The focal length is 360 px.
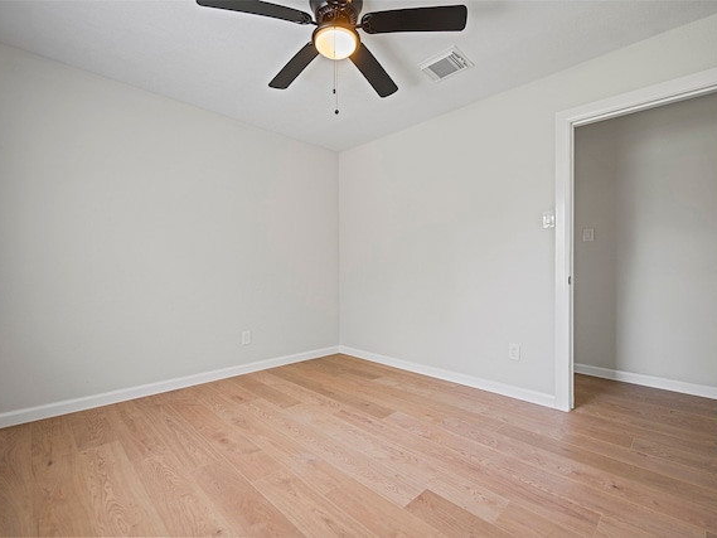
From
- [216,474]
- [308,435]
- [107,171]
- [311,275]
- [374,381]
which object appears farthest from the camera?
[311,275]

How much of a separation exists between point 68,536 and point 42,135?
7.86 ft

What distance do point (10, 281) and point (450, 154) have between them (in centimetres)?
331

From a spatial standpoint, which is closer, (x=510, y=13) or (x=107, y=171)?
(x=510, y=13)

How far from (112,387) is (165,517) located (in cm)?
162

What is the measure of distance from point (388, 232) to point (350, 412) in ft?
6.21

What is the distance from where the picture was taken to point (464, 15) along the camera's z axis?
160cm

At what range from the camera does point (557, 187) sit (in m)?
2.47

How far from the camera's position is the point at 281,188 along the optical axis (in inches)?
147

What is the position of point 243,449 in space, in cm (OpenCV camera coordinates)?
(-63, 100, 201)

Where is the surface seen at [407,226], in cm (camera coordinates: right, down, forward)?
(49, -43, 356)

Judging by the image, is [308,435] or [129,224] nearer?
[308,435]

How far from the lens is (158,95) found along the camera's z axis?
293 cm

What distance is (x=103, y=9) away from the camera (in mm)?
1982

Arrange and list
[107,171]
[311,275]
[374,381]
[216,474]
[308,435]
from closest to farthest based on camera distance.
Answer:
[216,474] → [308,435] → [107,171] → [374,381] → [311,275]

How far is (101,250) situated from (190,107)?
139cm

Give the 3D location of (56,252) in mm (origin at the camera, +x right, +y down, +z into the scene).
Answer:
(-2046, -111, 2487)

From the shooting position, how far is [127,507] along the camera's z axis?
1.54 m

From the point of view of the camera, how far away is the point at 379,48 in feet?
7.49

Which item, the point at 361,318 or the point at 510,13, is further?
the point at 361,318

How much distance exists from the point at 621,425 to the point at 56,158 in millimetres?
4096

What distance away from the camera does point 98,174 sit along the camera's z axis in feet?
8.71

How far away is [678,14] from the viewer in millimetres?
1928
